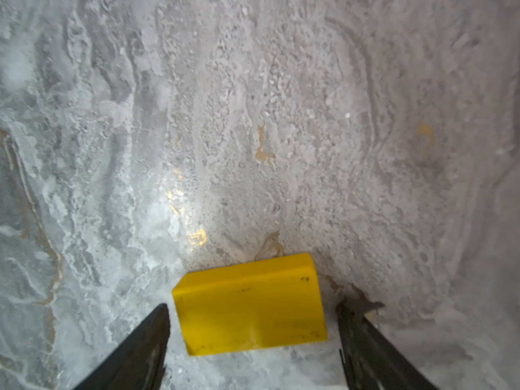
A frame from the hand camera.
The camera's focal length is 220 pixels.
What is the maximum extent of the yellow block at pixel 245,306? Tell me briefly.

I'd put the yellow block at pixel 245,306 at 57 mm.

Depth reading at the yellow block at pixel 245,306? Tell me briefly.

Roughly 85 mm from the viewpoint.

